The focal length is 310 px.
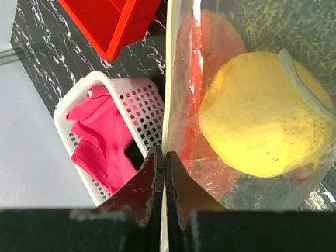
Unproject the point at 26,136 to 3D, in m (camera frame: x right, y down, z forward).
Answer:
(-0.419, 0.032, 0.898)

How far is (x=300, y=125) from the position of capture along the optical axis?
0.184 metres

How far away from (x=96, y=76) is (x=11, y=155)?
1.896ft

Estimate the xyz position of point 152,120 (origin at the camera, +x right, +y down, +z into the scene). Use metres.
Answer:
(-0.023, -0.008, 0.457)

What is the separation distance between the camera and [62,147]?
940 millimetres

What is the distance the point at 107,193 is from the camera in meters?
0.630

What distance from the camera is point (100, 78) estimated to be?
0.418 m

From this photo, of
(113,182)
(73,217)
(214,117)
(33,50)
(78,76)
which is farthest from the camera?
(33,50)

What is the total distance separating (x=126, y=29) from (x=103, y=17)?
99mm

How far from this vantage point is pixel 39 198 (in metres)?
0.862

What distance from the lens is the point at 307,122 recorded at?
0.184 m

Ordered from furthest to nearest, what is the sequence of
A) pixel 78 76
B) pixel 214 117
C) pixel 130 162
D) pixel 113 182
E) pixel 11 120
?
1. pixel 11 120
2. pixel 78 76
3. pixel 113 182
4. pixel 130 162
5. pixel 214 117

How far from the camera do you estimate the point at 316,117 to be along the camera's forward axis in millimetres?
185

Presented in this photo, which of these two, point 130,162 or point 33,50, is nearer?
point 130,162

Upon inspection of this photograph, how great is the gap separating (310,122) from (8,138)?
0.878 metres

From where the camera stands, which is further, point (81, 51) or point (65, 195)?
point (65, 195)

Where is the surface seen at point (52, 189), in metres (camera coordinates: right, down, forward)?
(-0.336, 0.185, 0.887)

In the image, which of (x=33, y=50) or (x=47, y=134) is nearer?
(x=33, y=50)

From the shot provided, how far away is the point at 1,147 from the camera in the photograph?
854 millimetres

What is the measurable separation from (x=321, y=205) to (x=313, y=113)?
0.238 m

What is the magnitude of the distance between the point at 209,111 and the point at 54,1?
586 mm

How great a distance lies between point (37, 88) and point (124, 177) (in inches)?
22.40

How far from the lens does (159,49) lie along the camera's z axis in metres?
0.468
